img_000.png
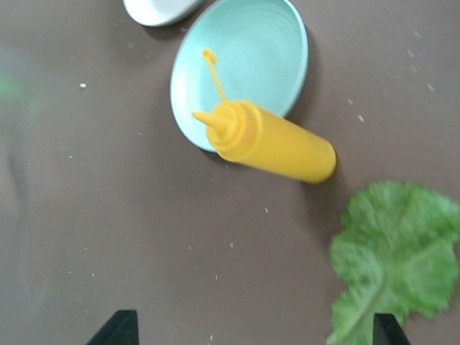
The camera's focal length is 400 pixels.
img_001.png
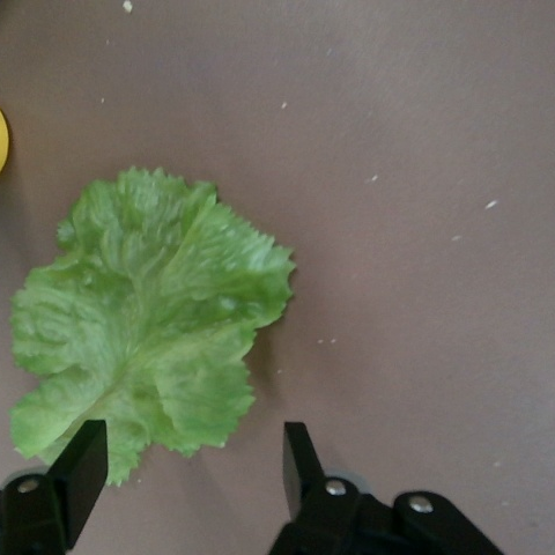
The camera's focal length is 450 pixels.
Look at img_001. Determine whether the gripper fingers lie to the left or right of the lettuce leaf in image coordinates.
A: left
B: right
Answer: B
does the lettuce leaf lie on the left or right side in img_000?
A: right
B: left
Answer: A
